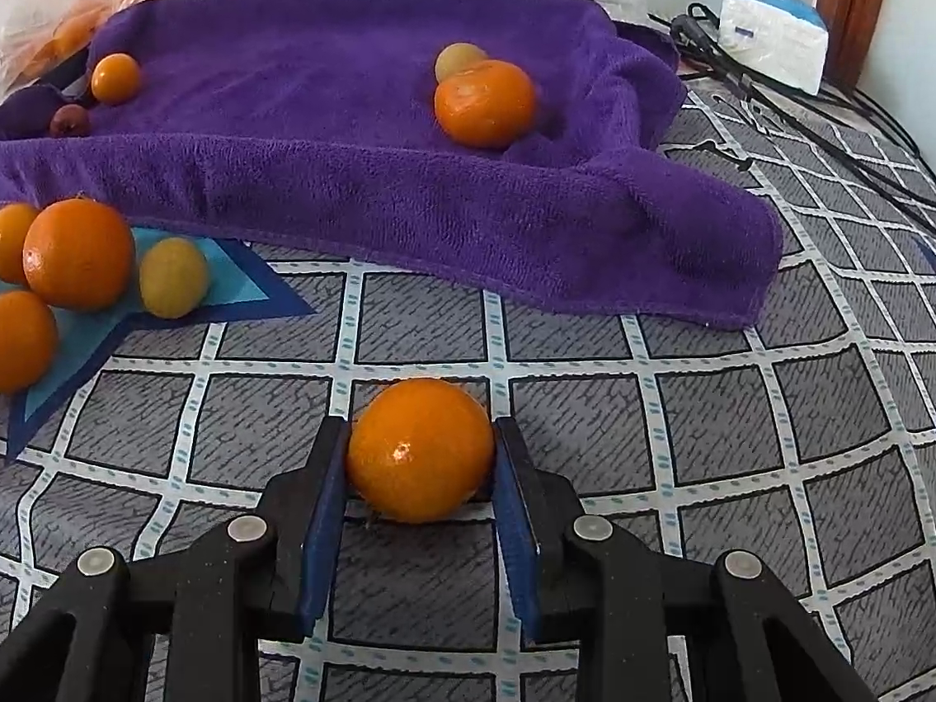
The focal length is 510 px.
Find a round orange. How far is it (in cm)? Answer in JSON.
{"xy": [420, 450], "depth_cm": 9.8}
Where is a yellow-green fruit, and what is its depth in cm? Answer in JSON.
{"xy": [172, 268], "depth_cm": 14.3}
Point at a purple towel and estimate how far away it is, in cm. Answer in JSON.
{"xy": [278, 120], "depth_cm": 22.0}
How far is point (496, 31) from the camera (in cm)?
27.2
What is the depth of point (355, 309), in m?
0.154
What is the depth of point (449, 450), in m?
0.099
